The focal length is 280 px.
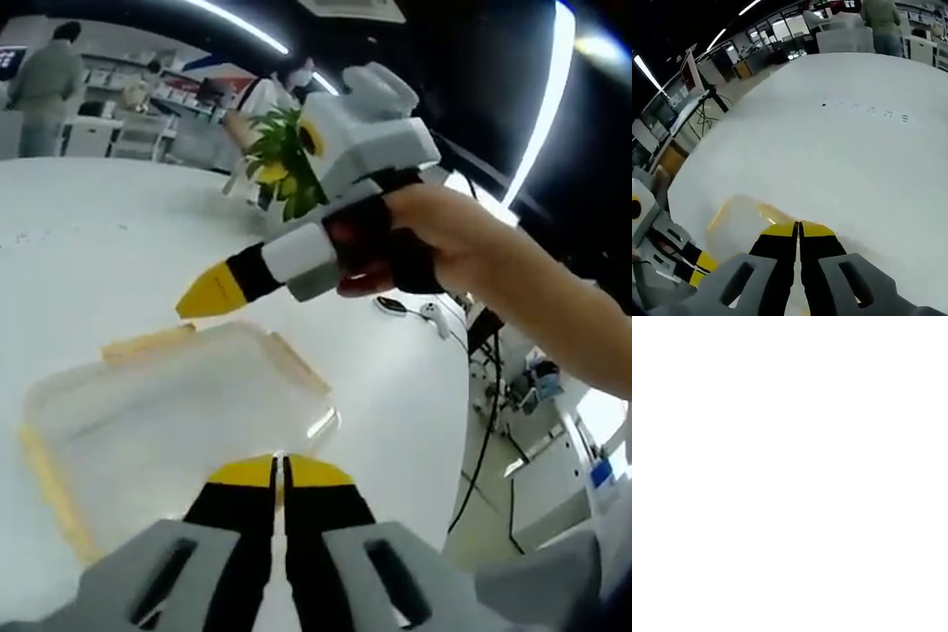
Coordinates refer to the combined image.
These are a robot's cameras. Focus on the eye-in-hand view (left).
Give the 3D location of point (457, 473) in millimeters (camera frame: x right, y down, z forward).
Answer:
(207, 213, 306)

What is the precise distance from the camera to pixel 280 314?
1.254ft

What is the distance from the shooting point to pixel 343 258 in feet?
0.460

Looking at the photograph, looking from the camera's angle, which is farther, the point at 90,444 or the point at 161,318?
the point at 161,318

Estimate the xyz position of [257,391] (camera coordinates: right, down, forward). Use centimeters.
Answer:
(-5.5, 7.2, 25.4)

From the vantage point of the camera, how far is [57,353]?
0.496ft

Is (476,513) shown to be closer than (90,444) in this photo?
No

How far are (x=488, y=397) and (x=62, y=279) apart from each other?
3409mm

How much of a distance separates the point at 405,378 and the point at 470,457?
2.000 meters

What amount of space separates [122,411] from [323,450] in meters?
0.178

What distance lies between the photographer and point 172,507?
12.9 cm

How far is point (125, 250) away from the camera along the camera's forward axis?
0.307 meters

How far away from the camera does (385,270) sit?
18.6 centimetres

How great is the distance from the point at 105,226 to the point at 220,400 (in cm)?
34.0

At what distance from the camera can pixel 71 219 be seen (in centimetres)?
28.6

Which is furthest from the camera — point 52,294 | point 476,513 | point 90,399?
point 476,513

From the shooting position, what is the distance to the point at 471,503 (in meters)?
1.371
